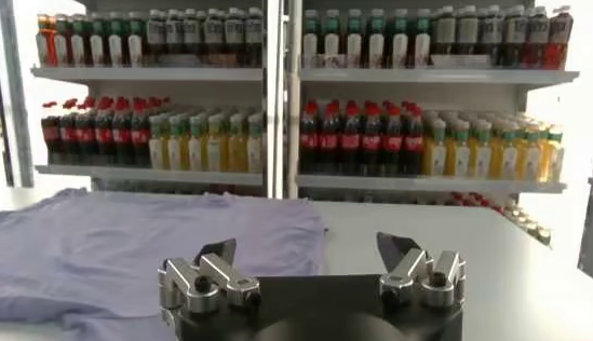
Query: Which of the point at <501, 339> and the point at <120, 289> is at the greater distance from the camera?
Result: point at <120, 289>
Query: Estimate how far the point at <149, 41> lies from the point at <501, 339> in the physical scene. Report lengths in centimeters. Digits only.
Result: 87.8
Query: Work out how far the point at <382, 30> is from the camera's viewpoint. Report lengths in centimeters. Digits only.
Result: 79.5
